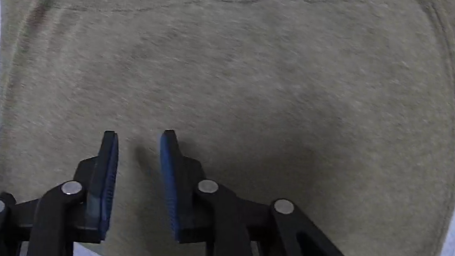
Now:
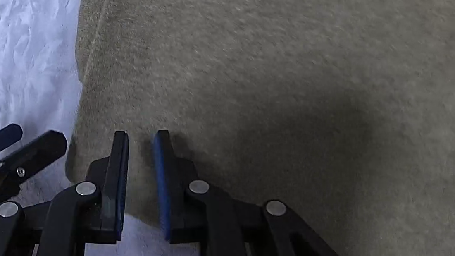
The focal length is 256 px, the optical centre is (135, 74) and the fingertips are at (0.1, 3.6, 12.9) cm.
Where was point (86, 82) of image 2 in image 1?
out of view
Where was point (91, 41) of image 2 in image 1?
[1, 100]
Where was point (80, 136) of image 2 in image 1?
[0, 163]
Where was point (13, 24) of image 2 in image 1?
out of view
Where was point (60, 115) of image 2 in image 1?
out of view
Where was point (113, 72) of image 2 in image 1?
[14, 121]
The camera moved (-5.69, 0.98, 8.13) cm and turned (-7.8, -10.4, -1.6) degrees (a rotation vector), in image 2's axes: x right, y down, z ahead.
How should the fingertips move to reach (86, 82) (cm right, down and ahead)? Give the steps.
Match in image 1: out of view, so can't triangulate
Depth by eye ≈ 16.7 cm
Right of the camera = (x − centre x) × depth ÷ focal length = (86 − 135) × 16.7 ÷ 256 = -3.2 cm
Down from the camera = (y − centre y) × depth ÷ focal length = (82 − 74) × 16.7 ÷ 256 = 0.5 cm
From the fingertips = (right, down, depth) − fingertips = (-3.2, 0.5, 16.7) − (0.1, 3.6, 12.9) = (-3.3, -3.1, 3.8) cm
Between the fingers? no
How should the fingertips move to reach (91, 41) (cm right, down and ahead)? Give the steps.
Match in image 1: (1, 100)
Lens distortion: too large to triangulate
Depth by eye ≈ 17.0 cm
Right of the camera = (x − centre x) × depth ÷ focal length = (91 − 135) × 17.0 ÷ 256 = -2.9 cm
Down from the camera = (y − centre y) × depth ÷ focal length = (41 − 74) × 17.0 ÷ 256 = -2.2 cm
From the fingertips = (right, down, depth) − fingertips = (-2.9, -2.2, 17.0) − (0.1, 3.6, 12.9) = (-3.0, -5.8, 4.1) cm
Between the fingers? no
